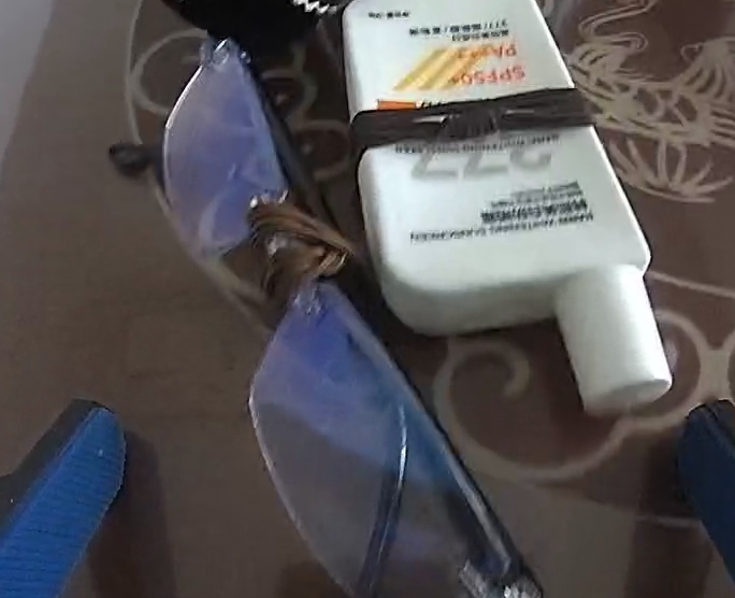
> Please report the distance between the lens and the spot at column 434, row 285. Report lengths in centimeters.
11 cm
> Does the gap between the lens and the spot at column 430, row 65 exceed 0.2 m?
no
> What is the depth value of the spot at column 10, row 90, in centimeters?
17 cm
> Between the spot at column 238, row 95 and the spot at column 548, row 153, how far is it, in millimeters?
64 mm
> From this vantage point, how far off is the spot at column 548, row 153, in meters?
0.12 m
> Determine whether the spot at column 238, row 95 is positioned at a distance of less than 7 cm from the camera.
no
